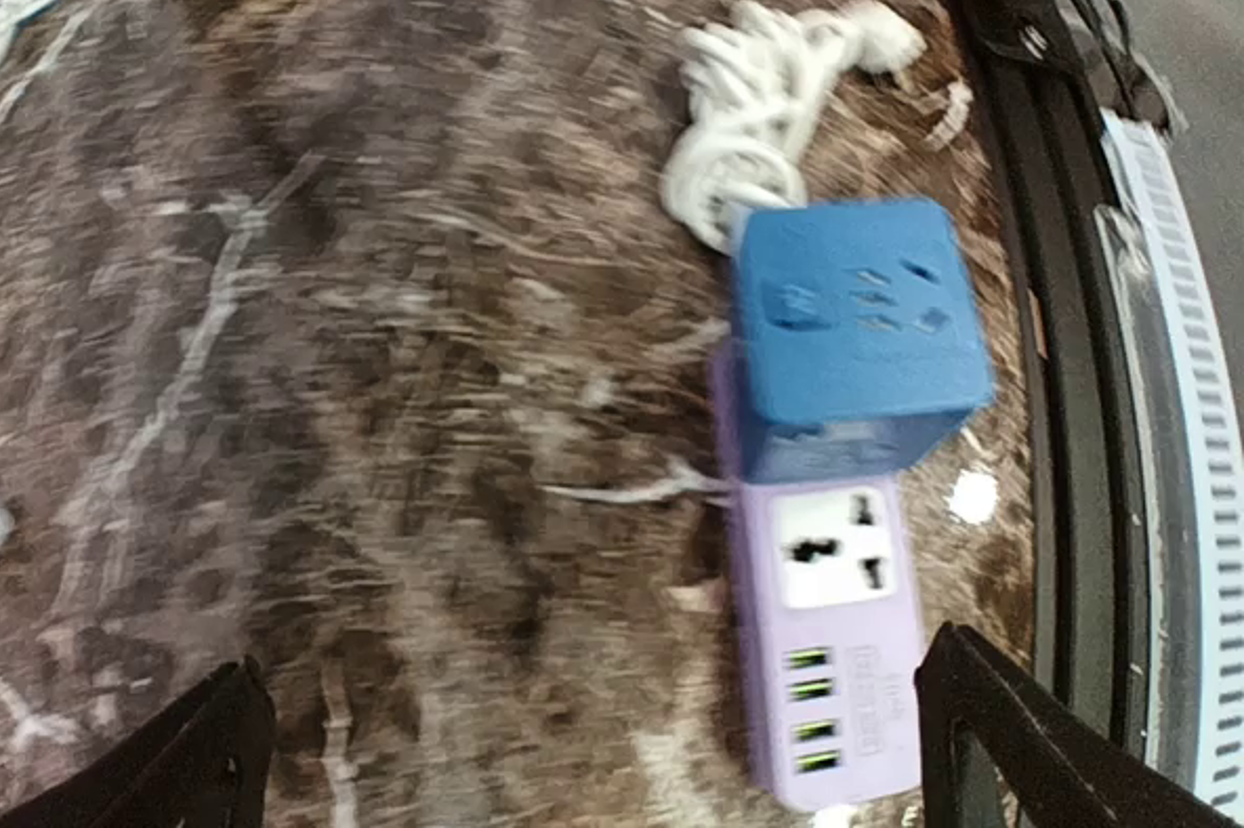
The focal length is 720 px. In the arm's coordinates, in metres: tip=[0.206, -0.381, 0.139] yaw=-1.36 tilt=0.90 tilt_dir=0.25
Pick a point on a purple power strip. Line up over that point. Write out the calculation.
Purple power strip: at (831, 700)
Where the gripper would land: (589, 689)
Offset right in the picture ≈ 0.070 m
Offset up in the picture ≈ -0.008 m
Picture right, in the arm's axes = (cos(yaw), sin(yaw)) = (cos(-1.36), sin(-1.36)) = (0.209, -0.978)
Picture up, in the arm's axes = (-sin(yaw), cos(yaw)) = (0.978, 0.209)
Move = offset right × picture right + offset up × picture up = 0.070 × (0.209, -0.978) + (-0.008) × (0.978, 0.209) = (0.007, -0.070) m
Target = tip + move = (0.206, -0.381) + (0.007, -0.070) = (0.213, -0.451) m
Length of the move = √(0.007² + (-0.070)²) = 0.070 m
Lined up before the move (within 0.02 m)? 0.070 ≥ 0.02, so no
